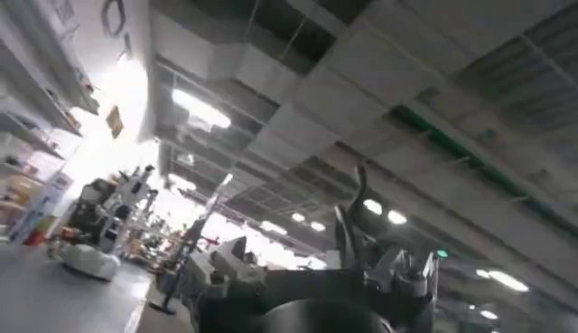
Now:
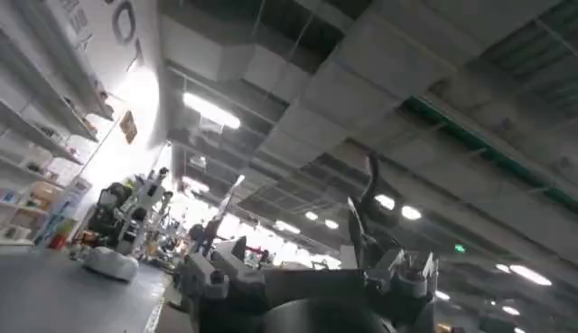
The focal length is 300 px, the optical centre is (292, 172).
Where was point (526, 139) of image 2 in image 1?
[509, 150]
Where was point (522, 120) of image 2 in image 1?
[505, 131]
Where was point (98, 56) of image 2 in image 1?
[85, 49]
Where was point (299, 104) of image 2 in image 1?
[289, 106]
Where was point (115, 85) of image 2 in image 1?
[101, 79]
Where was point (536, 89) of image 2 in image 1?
[520, 101]
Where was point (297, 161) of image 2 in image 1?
[285, 162]
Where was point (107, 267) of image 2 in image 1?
[86, 266]
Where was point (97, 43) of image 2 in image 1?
[85, 35]
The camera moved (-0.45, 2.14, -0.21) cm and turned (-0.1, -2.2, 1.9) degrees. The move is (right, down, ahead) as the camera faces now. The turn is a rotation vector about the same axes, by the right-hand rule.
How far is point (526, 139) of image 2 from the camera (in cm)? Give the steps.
Same point in image 1: (509, 150)
Lens distortion: small
With the camera's turn undone = (509, 150) rotated by (0.1, 2.2, -1.9) degrees = (526, 141)
Parallax in y = 141 - 139 = 2 px, too small to triangulate
Estimated depth ≈ 422.1 cm
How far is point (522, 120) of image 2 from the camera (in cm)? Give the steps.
Same point in image 1: (505, 131)
Lens distortion: small
With the camera's turn undone = (505, 131) rotated by (0.1, 2.2, -1.9) degrees = (521, 122)
Parallax in y = 122 - 120 = 2 px, too small to triangulate
Estimated depth ≈ 400.2 cm
